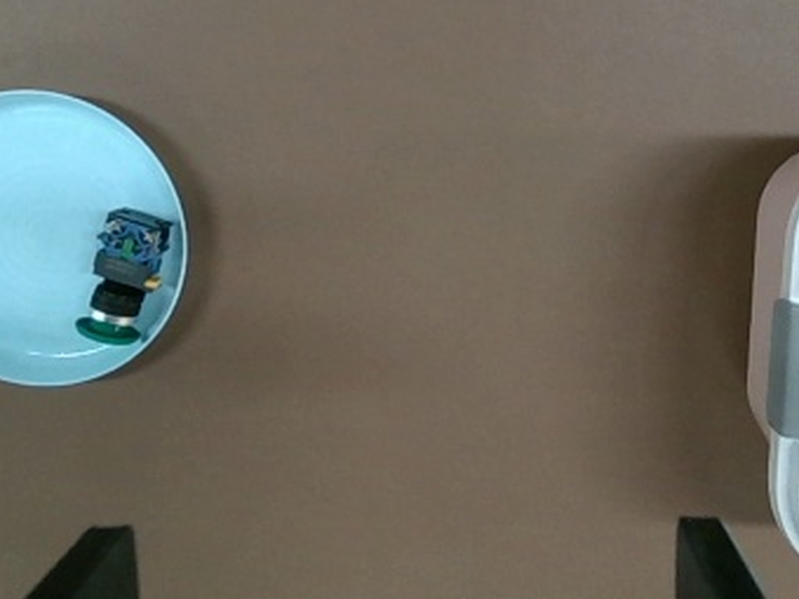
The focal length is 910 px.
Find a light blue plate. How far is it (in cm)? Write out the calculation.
Location: (5, 189)
Edges: (36, 92), (36, 384)
Size in the image = 384 - 92 = 292 px
Real size: about 18.3 cm
Depth = focal length * real size / size in the image = 910 * 18.3 / 292 = 57.0 cm
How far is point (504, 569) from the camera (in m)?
0.607
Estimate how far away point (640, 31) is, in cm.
55.8
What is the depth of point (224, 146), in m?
0.568
